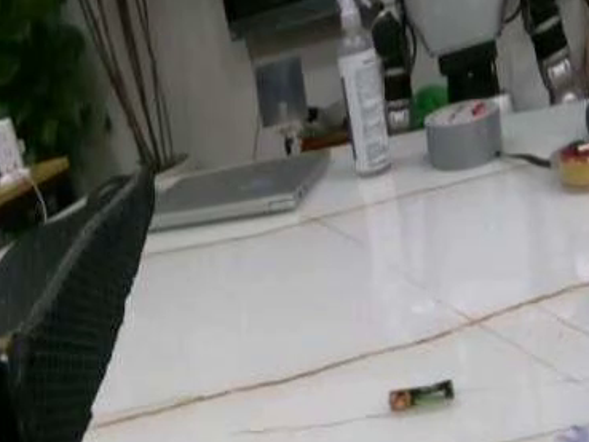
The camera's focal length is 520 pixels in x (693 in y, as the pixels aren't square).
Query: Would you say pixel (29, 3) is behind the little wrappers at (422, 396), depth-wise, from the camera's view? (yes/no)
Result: yes
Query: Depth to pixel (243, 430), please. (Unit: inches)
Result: 15.2in
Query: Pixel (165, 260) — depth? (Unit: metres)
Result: 0.703m
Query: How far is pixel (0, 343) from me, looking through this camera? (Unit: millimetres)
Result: 75mm
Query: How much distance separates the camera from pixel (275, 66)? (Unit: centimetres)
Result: 203.6cm
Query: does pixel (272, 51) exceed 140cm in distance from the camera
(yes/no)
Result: yes
